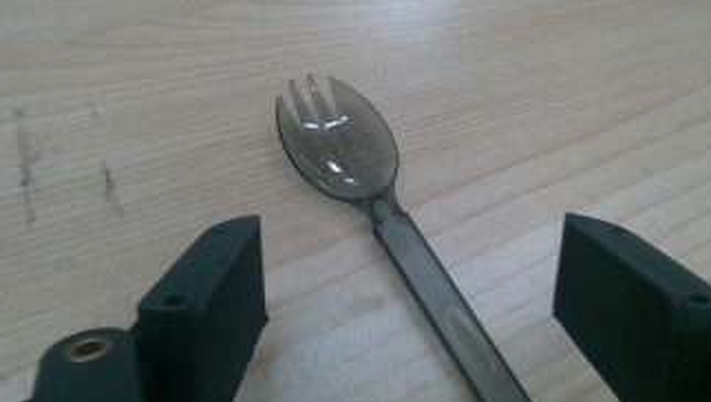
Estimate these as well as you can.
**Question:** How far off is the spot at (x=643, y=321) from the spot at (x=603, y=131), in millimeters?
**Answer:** 107

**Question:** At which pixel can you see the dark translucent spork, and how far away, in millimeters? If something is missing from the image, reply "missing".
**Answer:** (x=414, y=255), 132 mm

